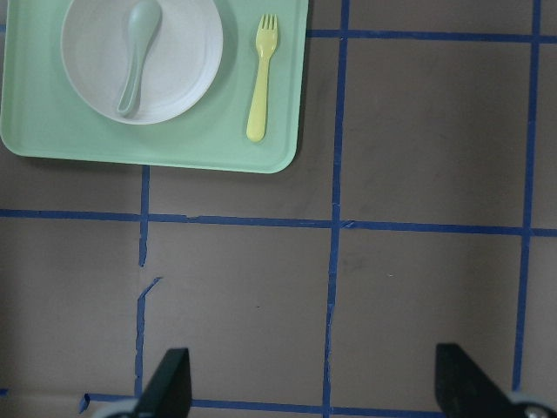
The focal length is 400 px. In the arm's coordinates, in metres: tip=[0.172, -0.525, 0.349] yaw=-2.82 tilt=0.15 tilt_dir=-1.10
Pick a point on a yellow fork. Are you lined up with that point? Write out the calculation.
Yellow fork: at (267, 32)
Where the gripper would land: (299, 266)
Offset right in the image ~ -0.032 m
Offset up in the image ~ 0.291 m
Image right, in the arm's axes = (cos(yaw), sin(yaw)) = (cos(-2.82), sin(-2.82)) = (-0.949, -0.316)
Image up, in the arm's axes = (-sin(yaw), cos(yaw)) = (0.316, -0.949)
Move = offset right * image right + offset up * image up = -0.032 * (-0.949, -0.316) + 0.291 * (0.316, -0.949) = (0.122, -0.266) m
New position = tip + move = (0.172, -0.525) + (0.122, -0.266) = (0.294, -0.791) m
Distance to move = sqrt(0.122**2 + (-0.266)**2) = 0.293 m
Lined up (within 0.02 m)? 0.293 >= 0.02, so no
